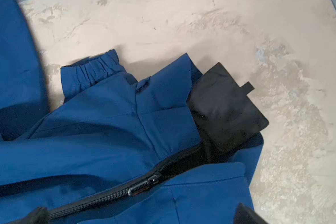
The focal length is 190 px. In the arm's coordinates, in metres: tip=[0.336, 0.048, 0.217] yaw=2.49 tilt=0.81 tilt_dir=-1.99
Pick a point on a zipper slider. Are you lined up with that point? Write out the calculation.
Zipper slider: at (142, 188)
Spot straight below the gripper: (165, 198)
Error right in the image ≈ -0.026 m
Error up in the image ≈ 0.009 m
Image right, in the arm's axes = (cos(yaw), sin(yaw)) = (cos(2.49), sin(2.49)) = (-0.795, 0.606)
Image up, in the arm's axes = (-sin(yaw), cos(yaw)) = (-0.606, -0.795)
Move = error right · image right + error up · image up = -0.026 · (-0.795, 0.606) + 0.009 · (-0.606, -0.795) = (0.015, -0.023) m
Goal = tip + move = (0.336, 0.048) + (0.015, -0.023) = (0.351, 0.025) m
Length of the move = √(0.015² + (-0.023)²) = 0.027 m
Lined up (within 0.02 m)? 0.027 ≥ 0.02, so no
